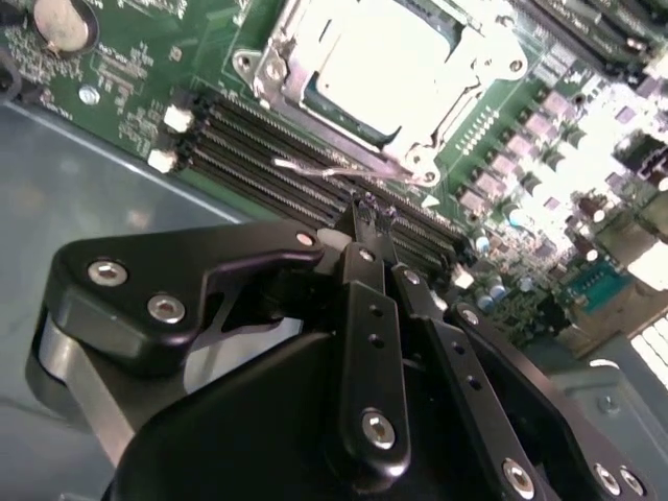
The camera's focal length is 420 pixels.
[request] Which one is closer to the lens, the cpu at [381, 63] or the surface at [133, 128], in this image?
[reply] cpu at [381, 63]
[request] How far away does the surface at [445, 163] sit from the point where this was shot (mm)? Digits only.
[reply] 188
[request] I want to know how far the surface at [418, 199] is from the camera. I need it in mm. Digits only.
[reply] 198
